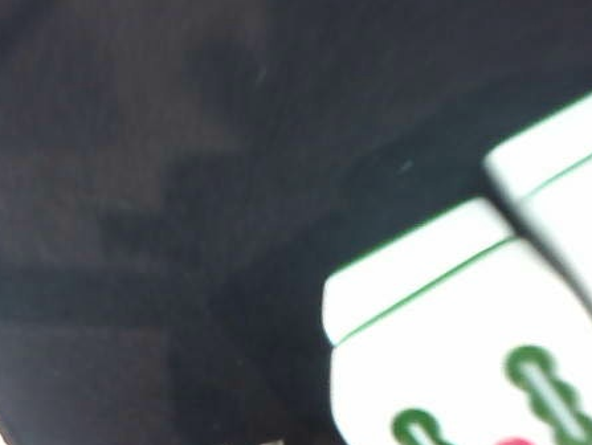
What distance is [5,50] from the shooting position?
0.359 ft

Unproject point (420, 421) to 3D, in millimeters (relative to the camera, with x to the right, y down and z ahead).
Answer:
(15, 25, 74)

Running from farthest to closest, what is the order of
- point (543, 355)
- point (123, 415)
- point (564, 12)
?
point (123, 415)
point (564, 12)
point (543, 355)

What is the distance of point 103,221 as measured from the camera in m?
0.117

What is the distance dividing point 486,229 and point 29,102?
84 millimetres

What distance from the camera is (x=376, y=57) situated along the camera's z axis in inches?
4.12

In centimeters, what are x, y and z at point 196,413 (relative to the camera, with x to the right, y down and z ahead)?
(-2.1, 4.1, 12.8)

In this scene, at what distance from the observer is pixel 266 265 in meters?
0.117

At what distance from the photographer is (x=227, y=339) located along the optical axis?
122 mm

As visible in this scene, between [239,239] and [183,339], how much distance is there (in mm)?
25

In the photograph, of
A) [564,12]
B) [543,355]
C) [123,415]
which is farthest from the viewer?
[123,415]

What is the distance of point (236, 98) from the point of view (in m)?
0.108

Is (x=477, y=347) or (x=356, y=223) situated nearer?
(x=477, y=347)

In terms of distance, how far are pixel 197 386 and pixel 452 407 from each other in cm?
6.8

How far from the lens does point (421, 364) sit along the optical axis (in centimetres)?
7.3

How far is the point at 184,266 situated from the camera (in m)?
0.119

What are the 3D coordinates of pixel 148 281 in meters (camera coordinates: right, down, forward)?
(-0.029, 0.012, 0.120)

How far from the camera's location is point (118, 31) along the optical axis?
10.7 cm

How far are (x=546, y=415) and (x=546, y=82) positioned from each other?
2.29 inches

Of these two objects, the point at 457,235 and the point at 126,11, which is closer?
the point at 457,235

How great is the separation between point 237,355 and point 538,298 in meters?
0.069

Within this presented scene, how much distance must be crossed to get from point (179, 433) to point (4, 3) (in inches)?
3.59

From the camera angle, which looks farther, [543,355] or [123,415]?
[123,415]
